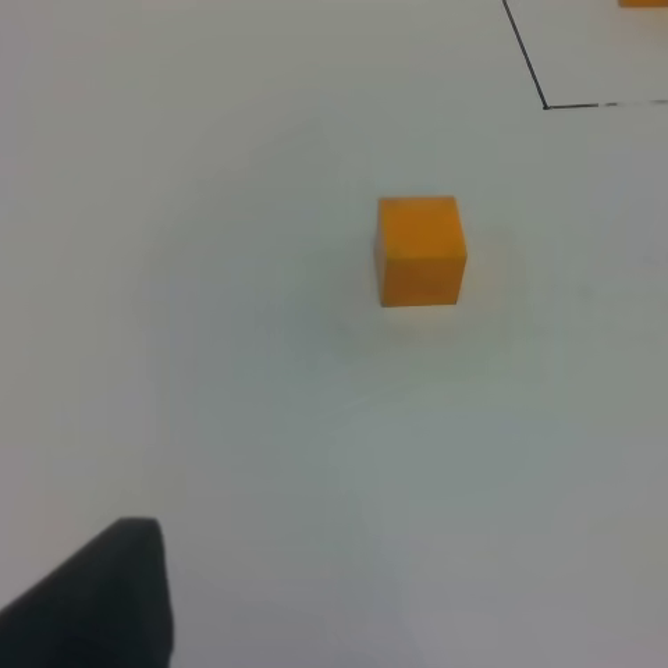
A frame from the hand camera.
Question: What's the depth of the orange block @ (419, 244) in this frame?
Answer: ~39.2cm

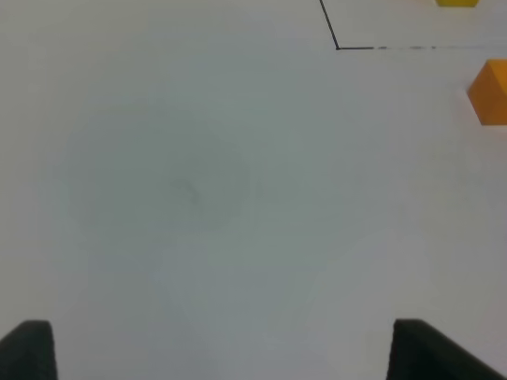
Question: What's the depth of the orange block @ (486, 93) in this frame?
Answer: ~47.1cm

